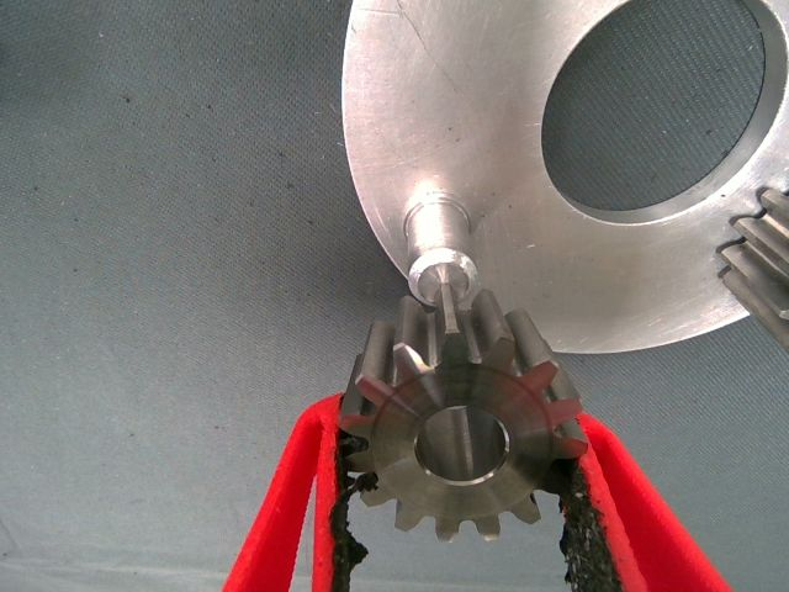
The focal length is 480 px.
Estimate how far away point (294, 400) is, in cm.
17.1
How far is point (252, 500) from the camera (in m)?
0.208
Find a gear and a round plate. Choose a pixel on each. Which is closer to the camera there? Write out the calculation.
Gear: pixel (461, 406), depth ≈ 7.6 cm
Round plate: pixel (448, 79), depth ≈ 10.1 cm
Compare the depths: 7.6 < 10.1
Closer: gear
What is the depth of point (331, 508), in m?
0.071
